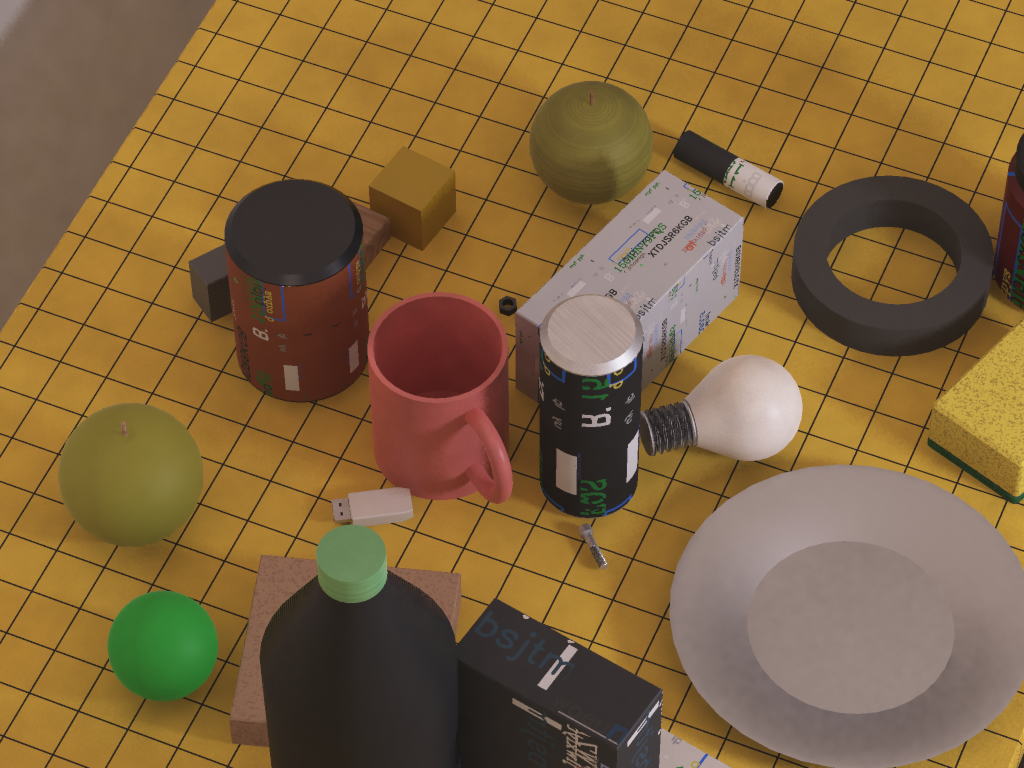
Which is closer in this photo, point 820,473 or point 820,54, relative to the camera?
point 820,473

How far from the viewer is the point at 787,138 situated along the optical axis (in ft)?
6.90

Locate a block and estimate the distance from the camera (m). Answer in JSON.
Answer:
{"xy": [211, 283], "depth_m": 1.998}

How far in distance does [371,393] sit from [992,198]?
400mm

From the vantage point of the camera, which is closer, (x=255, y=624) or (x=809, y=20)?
(x=255, y=624)

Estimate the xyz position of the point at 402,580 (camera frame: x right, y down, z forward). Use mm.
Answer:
(-48, 87, 1596)

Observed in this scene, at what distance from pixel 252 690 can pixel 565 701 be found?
0.26m

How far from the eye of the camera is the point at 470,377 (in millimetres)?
1972

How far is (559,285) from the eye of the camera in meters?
1.95

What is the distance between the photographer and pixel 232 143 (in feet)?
6.90

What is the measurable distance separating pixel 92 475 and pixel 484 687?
0.32 meters

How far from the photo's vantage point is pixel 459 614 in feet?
6.25

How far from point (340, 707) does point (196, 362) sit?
465 millimetres

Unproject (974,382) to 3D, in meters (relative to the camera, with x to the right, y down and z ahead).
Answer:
(0.249, -0.001, 1.948)

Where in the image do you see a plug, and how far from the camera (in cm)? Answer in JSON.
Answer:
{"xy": [374, 507], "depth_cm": 193.5}

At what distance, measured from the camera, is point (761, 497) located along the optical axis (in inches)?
75.97

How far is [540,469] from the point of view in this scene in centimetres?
193.6

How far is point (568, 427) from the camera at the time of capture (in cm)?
187.5

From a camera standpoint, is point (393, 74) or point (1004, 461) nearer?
point (1004, 461)
